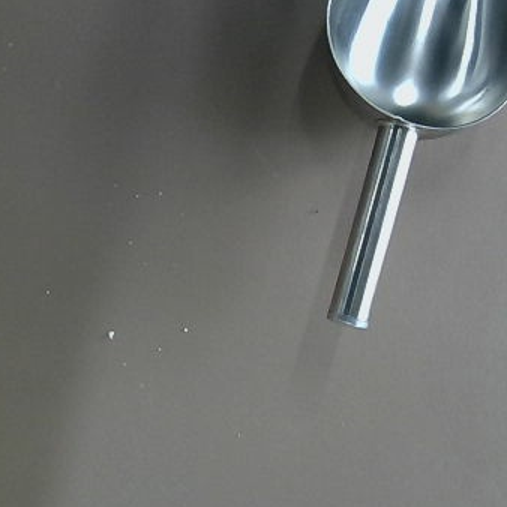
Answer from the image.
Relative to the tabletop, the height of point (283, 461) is 0.0 inches.
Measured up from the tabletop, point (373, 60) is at 0.9 inches.
